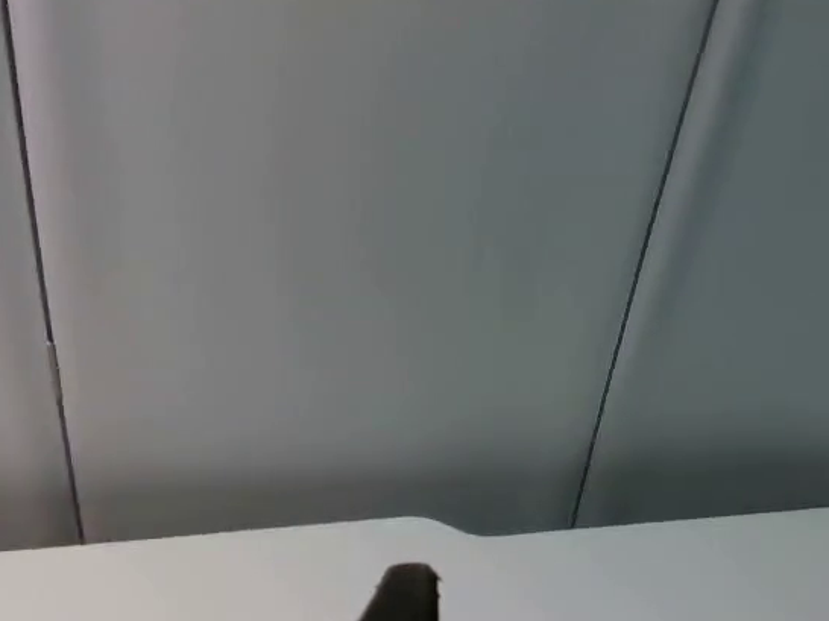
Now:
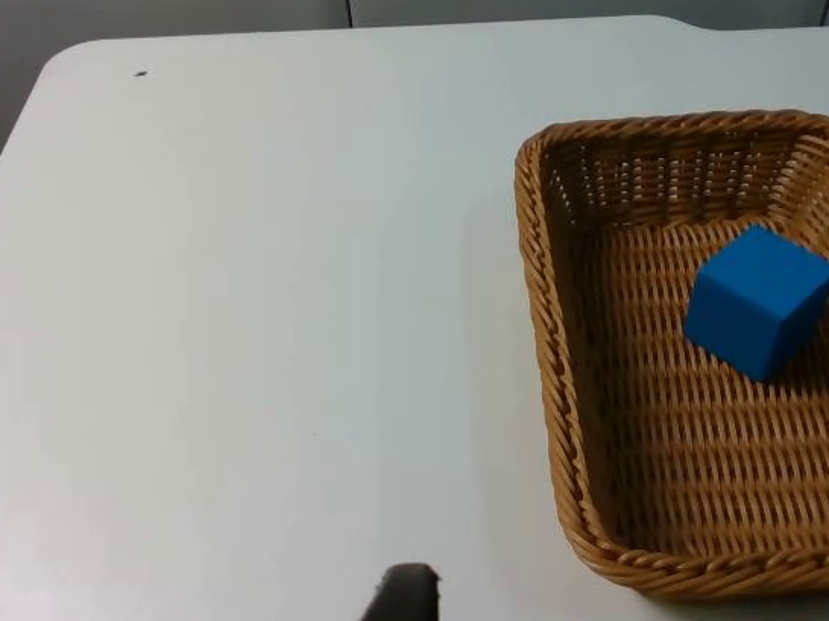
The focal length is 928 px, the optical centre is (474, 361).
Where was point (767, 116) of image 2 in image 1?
out of view
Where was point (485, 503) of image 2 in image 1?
out of view
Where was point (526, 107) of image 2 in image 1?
out of view
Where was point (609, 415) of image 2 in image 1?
out of view
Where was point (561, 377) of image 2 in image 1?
out of view
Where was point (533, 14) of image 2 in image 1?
[295, 513]
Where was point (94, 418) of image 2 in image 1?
out of view
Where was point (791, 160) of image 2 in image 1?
out of view
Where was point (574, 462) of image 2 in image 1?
out of view
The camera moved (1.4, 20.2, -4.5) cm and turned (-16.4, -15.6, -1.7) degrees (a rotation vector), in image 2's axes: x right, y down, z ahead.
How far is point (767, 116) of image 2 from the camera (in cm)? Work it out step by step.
Match in image 1: out of view, so can't triangulate
Depth by eye ≈ 54.6 cm
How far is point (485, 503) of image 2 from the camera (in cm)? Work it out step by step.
Match in image 1: out of view, so can't triangulate
Depth by eye ≈ 46.1 cm
